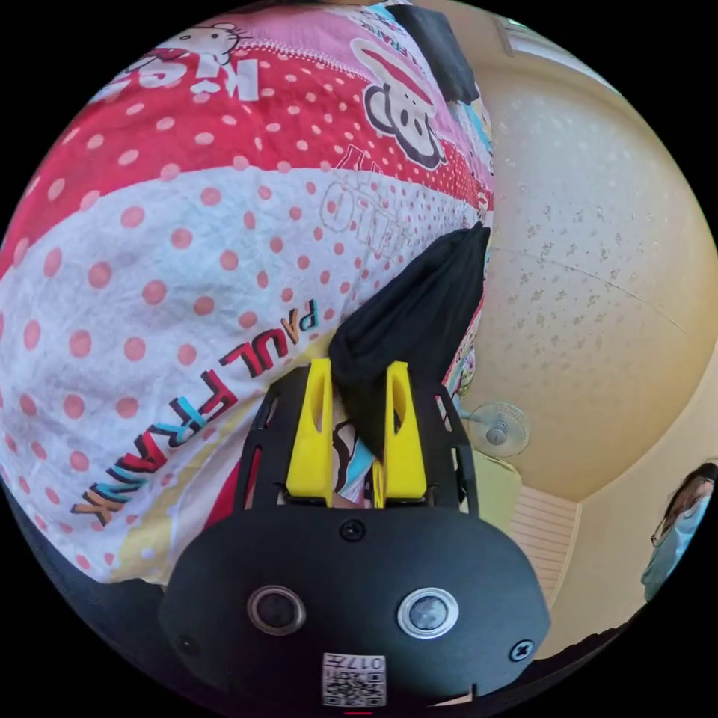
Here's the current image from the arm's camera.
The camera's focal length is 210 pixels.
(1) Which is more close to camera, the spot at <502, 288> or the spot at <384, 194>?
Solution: the spot at <384, 194>
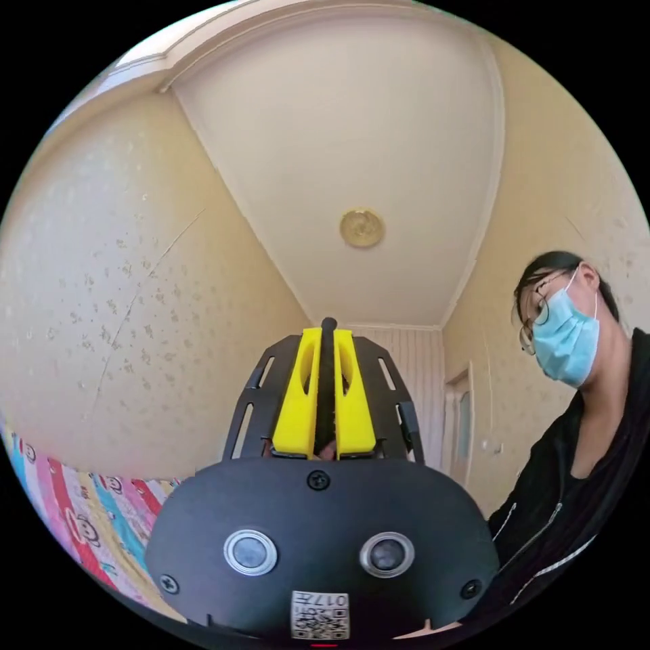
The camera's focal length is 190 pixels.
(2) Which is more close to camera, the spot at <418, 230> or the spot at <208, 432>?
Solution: the spot at <208, 432>
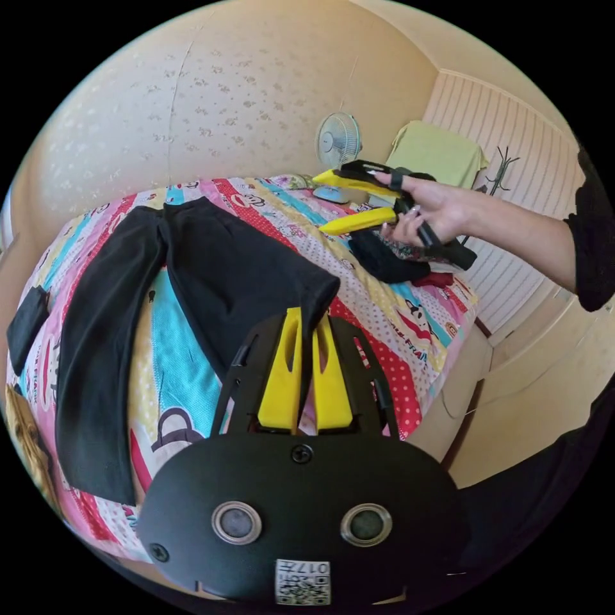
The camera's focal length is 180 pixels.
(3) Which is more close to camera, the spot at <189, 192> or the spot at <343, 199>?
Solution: the spot at <189, 192>
